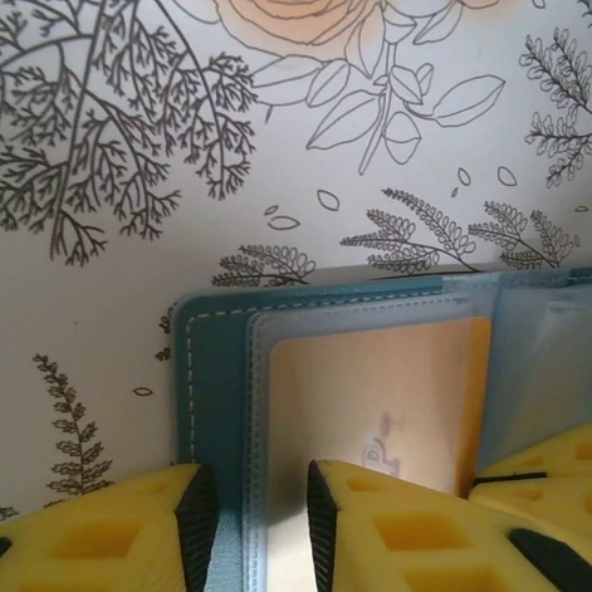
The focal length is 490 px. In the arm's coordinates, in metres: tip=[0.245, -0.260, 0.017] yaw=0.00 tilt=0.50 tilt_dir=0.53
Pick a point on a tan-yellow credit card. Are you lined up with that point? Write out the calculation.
Tan-yellow credit card: pixel (371, 377)
Spot straight below the gripper: (256, 479)
Offset right in the image ≈ 0.025 m
Offset up in the image ≈ 0.017 m
Image right, in the arm's axes = (cos(yaw), sin(yaw)) = (cos(0.00), sin(0.00)) = (1.000, 0.000)
Image up, in the arm's axes = (-sin(yaw), cos(yaw)) = (0.000, 1.000)
Move = offset right × image right + offset up × image up = 0.025 × (1.000, 0.000) + 0.017 × (0.000, 1.000) = (0.025, 0.017) m
Target = tip + move = (0.245, -0.260) + (0.025, 0.017) = (0.270, -0.243) m
Length of the move = √(0.025² + 0.017²) = 0.030 m
Lined up (within 0.02 m)? 0.030 ≥ 0.02, so no
